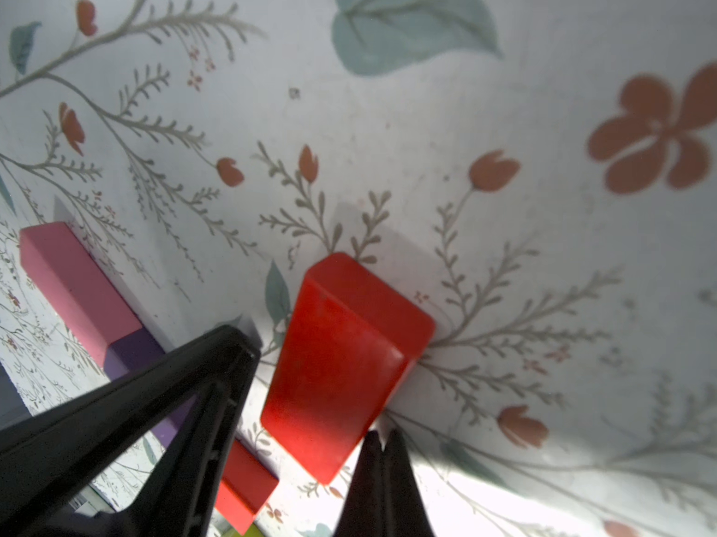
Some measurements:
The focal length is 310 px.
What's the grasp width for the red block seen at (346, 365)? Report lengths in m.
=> 0.03 meters
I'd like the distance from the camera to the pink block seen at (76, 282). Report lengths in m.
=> 0.14 meters
